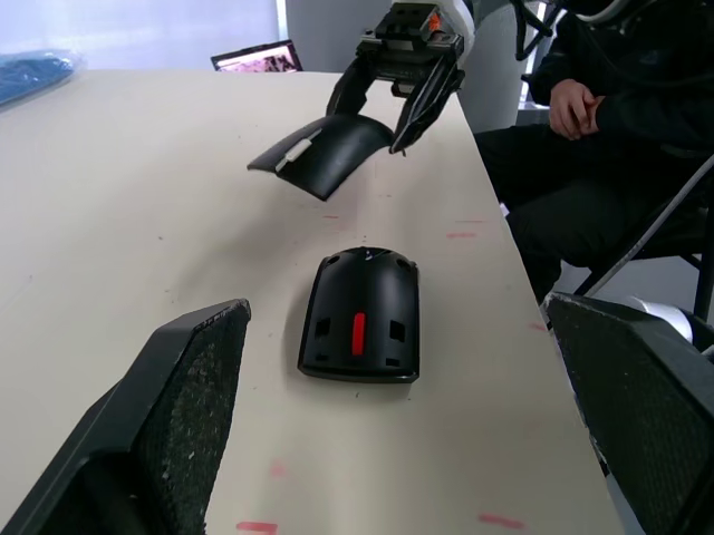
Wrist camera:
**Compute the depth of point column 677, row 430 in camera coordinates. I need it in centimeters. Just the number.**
6.3

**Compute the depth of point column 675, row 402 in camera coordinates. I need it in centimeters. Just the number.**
6.3

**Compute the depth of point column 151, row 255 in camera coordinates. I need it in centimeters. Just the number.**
30.3

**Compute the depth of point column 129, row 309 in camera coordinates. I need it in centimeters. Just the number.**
25.8

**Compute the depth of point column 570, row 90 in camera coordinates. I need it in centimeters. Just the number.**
86.4

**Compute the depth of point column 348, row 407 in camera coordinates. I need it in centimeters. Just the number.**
20.1

